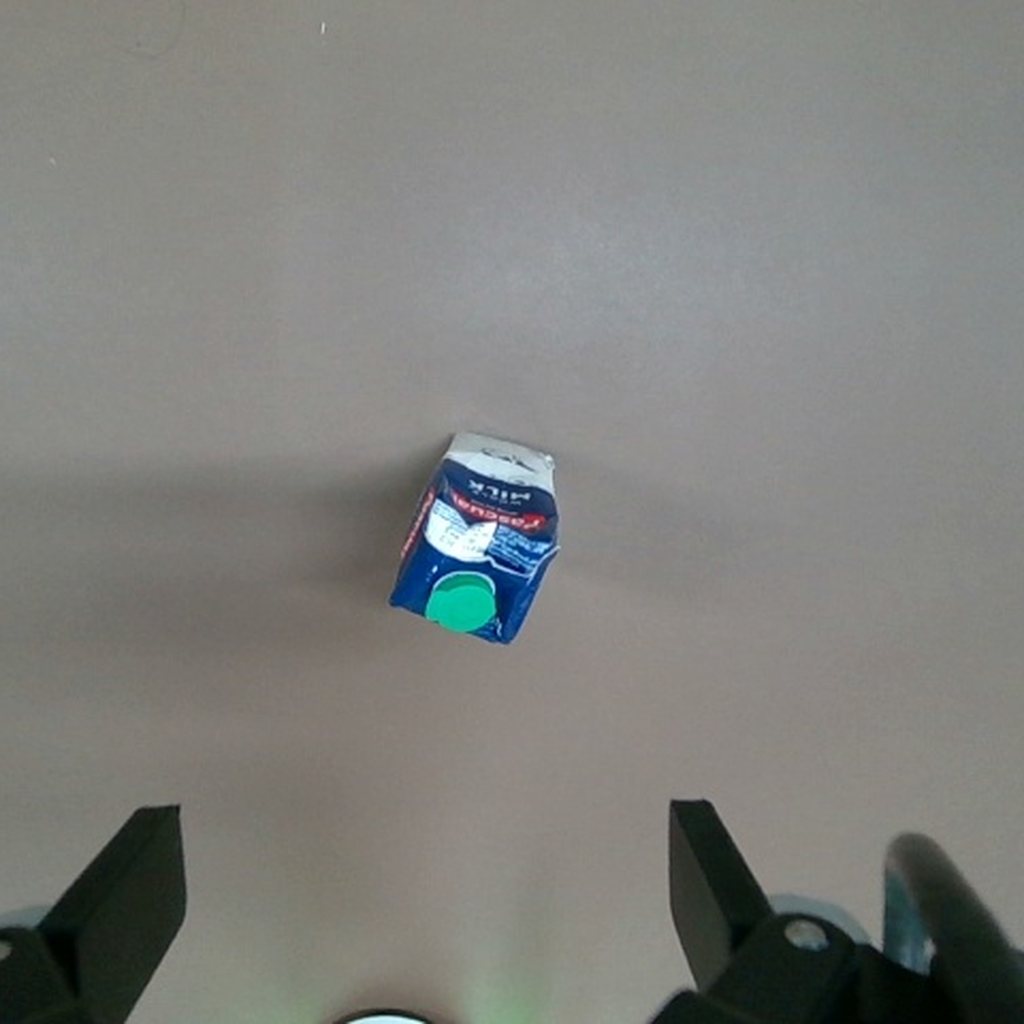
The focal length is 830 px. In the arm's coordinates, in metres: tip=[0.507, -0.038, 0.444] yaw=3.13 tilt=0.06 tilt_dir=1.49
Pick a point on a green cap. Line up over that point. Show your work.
Green cap: at (464, 596)
Going straight down, the gripper lands at: (455, 551)
Offset right in the picture ≈ 0.003 m
Offset up in the picture ≈ -0.023 m
Picture right, in the arm's axes = (cos(yaw), sin(yaw)) = (cos(3.13), sin(3.13)) = (-1.000, 0.012)
Picture up, in the arm's axes = (-sin(yaw), cos(yaw)) = (-0.012, -1.000)
Move = offset right × picture right + offset up × picture up = 0.003 × (-1.000, 0.012) + (-0.023) × (-0.012, -1.000) = (-0.003, 0.023) m
Goal = tip + move = (0.507, -0.038) + (-0.003, 0.023) = (0.504, -0.015) m
Distance to move = √((-0.003)² + 0.023²) = 0.023 m
Lined up before the move (within 0.02 m)? 0.023 ≥ 0.02, so no
